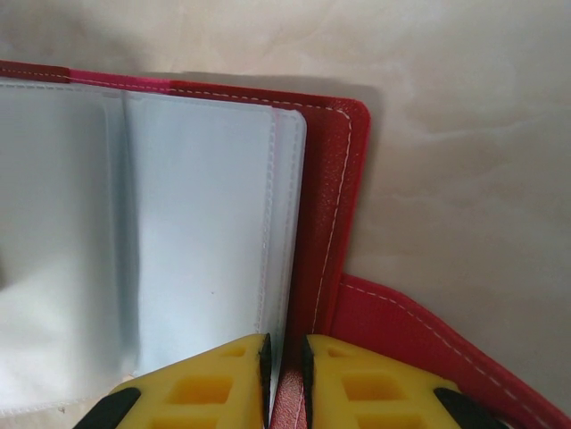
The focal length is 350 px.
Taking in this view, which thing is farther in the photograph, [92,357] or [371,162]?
[92,357]

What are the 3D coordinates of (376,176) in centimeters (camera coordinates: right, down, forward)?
(2.1, -1.0, 8.2)

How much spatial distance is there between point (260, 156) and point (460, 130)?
0.147ft

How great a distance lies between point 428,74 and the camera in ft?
0.24

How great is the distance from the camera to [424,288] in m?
0.08

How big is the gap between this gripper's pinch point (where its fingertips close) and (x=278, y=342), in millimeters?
3

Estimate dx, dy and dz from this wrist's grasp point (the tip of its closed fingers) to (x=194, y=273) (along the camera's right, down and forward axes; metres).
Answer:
(-0.027, -0.019, 0.009)

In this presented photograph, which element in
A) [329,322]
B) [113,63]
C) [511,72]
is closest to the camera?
[511,72]

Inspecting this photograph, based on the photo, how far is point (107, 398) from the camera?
6.1cm

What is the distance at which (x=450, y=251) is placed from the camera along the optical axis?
7.7 cm

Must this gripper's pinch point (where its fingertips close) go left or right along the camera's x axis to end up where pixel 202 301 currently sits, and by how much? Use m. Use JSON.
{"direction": "left", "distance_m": 0.025}

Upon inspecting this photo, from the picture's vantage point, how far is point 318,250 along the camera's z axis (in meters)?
0.09

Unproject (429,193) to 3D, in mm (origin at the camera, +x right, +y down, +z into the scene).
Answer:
(32, -5, 77)

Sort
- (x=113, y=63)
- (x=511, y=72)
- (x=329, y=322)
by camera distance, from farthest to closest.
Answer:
(x=113, y=63)
(x=329, y=322)
(x=511, y=72)

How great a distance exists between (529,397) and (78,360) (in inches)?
5.05

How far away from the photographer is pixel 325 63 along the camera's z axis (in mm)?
84

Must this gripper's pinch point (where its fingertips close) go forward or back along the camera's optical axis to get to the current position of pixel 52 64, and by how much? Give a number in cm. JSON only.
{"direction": "forward", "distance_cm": 3.4}

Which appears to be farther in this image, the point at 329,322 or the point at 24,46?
the point at 24,46

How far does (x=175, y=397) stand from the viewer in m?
0.07

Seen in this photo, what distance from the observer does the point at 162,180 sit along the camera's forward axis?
101 millimetres

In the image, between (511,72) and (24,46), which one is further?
(24,46)

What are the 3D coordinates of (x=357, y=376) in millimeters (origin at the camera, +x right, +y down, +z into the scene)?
(14, 32, 70)

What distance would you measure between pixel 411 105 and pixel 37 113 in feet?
0.31

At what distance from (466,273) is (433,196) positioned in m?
0.02

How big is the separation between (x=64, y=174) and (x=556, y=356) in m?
0.13

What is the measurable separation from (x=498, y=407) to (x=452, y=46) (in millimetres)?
75

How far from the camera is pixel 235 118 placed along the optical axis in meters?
0.09
